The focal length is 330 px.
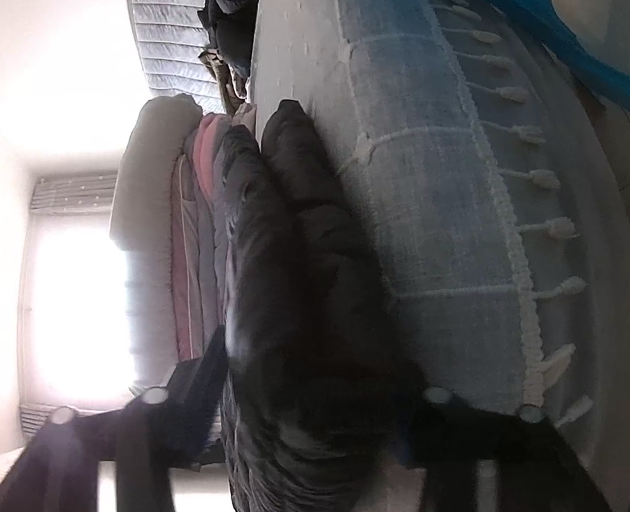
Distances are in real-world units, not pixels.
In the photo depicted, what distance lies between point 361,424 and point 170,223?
35.31 inches

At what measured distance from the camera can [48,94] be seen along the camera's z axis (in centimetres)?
145.8

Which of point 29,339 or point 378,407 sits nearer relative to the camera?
point 378,407

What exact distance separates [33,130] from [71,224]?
0.89m

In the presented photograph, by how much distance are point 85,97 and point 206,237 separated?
1.82m

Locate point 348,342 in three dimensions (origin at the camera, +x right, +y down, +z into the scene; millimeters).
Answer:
(10, 26, 94)

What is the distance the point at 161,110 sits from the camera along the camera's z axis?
2.600 feet

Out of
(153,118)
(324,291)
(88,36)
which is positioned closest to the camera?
(324,291)

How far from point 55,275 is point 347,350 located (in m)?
2.79

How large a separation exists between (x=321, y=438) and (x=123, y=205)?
35.93 inches

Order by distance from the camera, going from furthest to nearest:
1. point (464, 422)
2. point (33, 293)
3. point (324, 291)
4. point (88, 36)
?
point (33, 293), point (88, 36), point (324, 291), point (464, 422)

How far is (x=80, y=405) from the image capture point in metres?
1.73

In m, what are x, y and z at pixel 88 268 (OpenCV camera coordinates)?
(-1.771, 0.111, 2.095)

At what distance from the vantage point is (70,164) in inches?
82.94

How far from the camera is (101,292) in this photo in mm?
2075

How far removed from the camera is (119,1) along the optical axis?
1149 millimetres

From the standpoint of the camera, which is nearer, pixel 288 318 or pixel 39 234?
pixel 288 318

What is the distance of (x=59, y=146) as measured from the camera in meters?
1.90

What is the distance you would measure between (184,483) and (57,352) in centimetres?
134.6

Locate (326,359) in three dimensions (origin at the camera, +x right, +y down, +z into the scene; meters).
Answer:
(0.003, 0.030, 0.091)

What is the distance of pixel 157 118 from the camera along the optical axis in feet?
2.59

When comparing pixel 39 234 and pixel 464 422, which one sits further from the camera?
pixel 39 234

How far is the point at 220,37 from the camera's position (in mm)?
916
